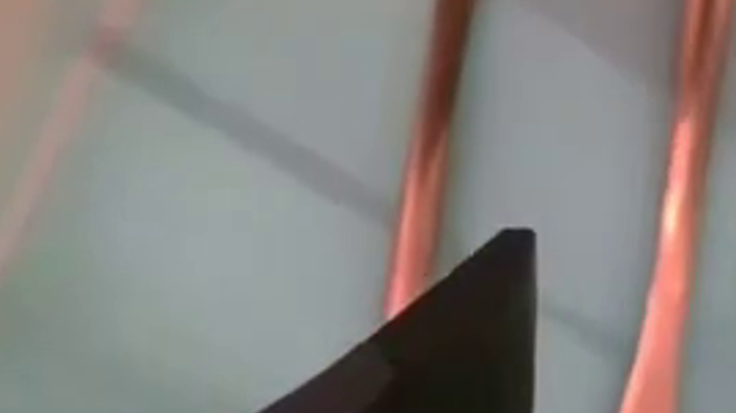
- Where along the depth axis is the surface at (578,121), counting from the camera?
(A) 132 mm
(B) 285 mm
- A
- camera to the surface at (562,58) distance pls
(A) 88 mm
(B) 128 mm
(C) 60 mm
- B
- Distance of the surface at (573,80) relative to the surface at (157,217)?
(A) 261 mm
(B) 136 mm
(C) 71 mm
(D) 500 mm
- C
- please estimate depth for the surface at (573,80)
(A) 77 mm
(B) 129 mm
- B
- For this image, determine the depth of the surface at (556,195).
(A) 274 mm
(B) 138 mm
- B
